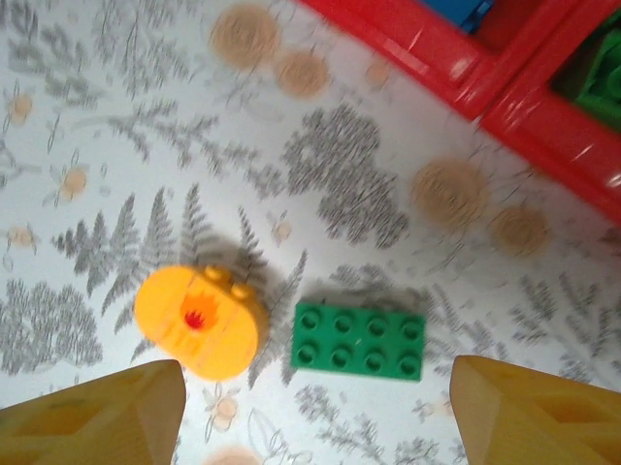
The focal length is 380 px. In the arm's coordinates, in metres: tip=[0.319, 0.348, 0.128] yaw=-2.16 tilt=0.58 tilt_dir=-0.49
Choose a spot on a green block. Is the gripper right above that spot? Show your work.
Green block: at (342, 339)
Spot straight below the gripper: (327, 331)
Gap right in the picture ≈ 0.006 m
Gap up in the picture ≈ -0.004 m
Picture right, in the arm's axes = (cos(yaw), sin(yaw)) = (cos(-2.16), sin(-2.16)) = (-0.556, -0.831)
Picture up, in the arm's axes = (-sin(yaw), cos(yaw)) = (0.831, -0.556)
Move = gap right × picture right + gap up × picture up = 0.006 × (-0.556, -0.831) + (-0.004) × (0.831, -0.556) = (-0.007, -0.003) m
Goal = tip + move = (0.319, 0.348) + (-0.007, -0.003) = (0.312, 0.345) m
Length of the move = √((-0.007)² + (-0.003)²) = 0.008 m
Lined up (within 0.02 m)? 0.008 < 0.02, so yes
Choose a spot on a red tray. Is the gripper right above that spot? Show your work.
Red tray: at (534, 120)
Spot straight below the gripper: (327, 331)
Gap right in the picture ≈ 0.094 m
Gap up in the picture ≈ 0.092 m
Picture right, in the arm's axes = (cos(yaw), sin(yaw)) = (cos(-2.16), sin(-2.16)) = (-0.556, -0.831)
Picture up, in the arm's axes = (-sin(yaw), cos(yaw)) = (0.831, -0.556)
Move = gap right × picture right + gap up × picture up = 0.094 × (-0.556, -0.831) + 0.092 × (0.831, -0.556) = (0.024, -0.129) m
Goal = tip + move = (0.319, 0.348) + (0.024, -0.129) = (0.343, 0.219) m
Length of the move = √(0.024² + (-0.129)²) = 0.131 m
Lined up (within 0.02 m)? 0.131 ≥ 0.02, so no
